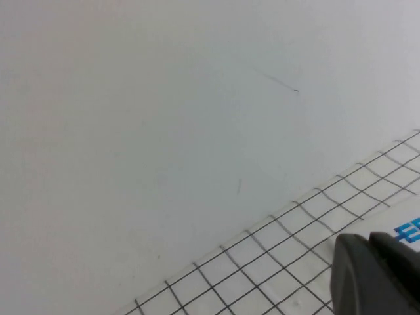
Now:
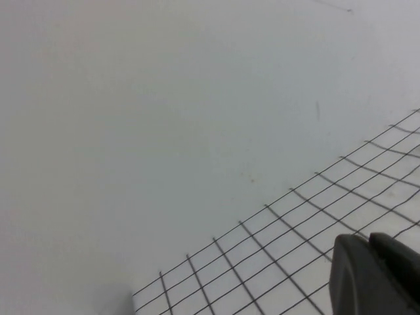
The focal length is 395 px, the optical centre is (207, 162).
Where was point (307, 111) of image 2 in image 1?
[229, 187]
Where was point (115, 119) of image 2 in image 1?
[13, 198]
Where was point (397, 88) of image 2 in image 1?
[308, 168]
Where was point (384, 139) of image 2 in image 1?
[289, 217]
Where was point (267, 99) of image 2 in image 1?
[194, 175]
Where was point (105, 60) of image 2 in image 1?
[10, 128]
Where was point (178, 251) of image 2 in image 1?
out of view
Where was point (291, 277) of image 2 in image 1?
out of view
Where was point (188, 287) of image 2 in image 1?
out of view
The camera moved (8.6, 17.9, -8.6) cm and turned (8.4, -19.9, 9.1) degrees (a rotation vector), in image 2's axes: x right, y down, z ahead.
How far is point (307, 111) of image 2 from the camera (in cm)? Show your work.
Same point in image 1: (229, 187)
Lens distortion: small
Corrected for the turn = (229, 187) rotated by (-8.4, 19.9, -9.1) degrees = (386, 235)
Shift in y = 235 − 111 = 124 px
Pixels from centre = 235 − 162 = 73 px
Depth = (focal length × move down − pixels from centre × move ahead) ÷ shift = (395 × 17.9 − 73 × (-8.6)) ÷ 124 = (7070.5 − (-627.8)) ÷ 124 = 7698.3 ÷ 124 = 62.1 cm
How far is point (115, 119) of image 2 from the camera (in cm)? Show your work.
Same point in image 1: (13, 198)
Lens distortion: small
Corrected for the turn = (13, 198) rotated by (-8.4, 19.9, -9.1) degrees = (172, 270)
Shift in y = 270 − 119 = 151 px
Pixels from centre = 270 − 162 = 108 px
Depth = (focal length × move down − pixels from centre × move ahead) ÷ shift = (395 × 17.9 − 108 × (-8.6)) ÷ 151 = (7070.5 − (-928.8)) ÷ 151 = 7999.3 ÷ 151 = 53.0 cm
